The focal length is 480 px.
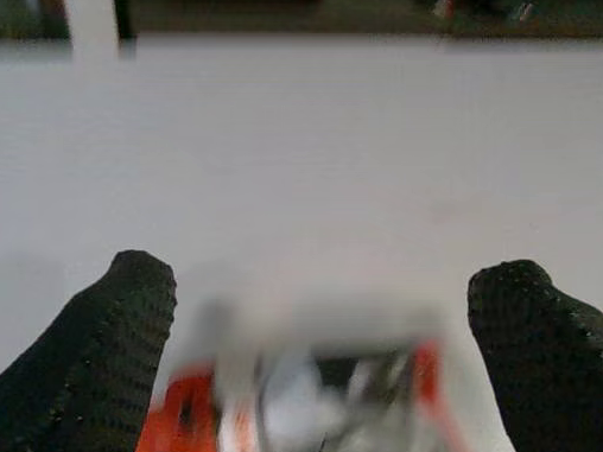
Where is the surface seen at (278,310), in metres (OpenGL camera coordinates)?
(-0.008, -0.028, -0.156)

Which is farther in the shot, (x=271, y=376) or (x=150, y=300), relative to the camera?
(x=271, y=376)

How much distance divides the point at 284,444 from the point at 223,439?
1.6 cm

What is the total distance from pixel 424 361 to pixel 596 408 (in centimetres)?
8.3

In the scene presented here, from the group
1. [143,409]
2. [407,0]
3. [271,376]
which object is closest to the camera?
[143,409]

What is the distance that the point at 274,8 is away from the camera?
77.1 centimetres

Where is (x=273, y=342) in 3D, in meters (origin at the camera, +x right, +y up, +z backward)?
(-0.009, -0.036, -0.147)

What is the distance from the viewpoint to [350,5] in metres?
0.808

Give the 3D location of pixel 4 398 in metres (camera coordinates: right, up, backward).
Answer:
(-0.037, -0.021, -0.058)

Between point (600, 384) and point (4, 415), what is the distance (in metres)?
0.076

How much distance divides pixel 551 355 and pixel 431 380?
0.238 ft

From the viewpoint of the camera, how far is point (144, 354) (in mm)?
83

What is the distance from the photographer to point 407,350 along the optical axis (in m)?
0.149

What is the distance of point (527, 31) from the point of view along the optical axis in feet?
2.831

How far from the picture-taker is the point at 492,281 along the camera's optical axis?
0.314 feet

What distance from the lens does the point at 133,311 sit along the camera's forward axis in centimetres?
7.8

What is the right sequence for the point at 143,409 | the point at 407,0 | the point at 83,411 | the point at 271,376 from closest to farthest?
the point at 83,411
the point at 143,409
the point at 271,376
the point at 407,0

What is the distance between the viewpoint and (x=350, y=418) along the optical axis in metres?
0.129

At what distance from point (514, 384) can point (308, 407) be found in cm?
6.1

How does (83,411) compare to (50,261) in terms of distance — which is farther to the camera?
(50,261)

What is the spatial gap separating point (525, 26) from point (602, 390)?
0.945 m

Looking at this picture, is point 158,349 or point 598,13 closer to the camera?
point 158,349

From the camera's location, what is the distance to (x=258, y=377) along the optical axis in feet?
0.445
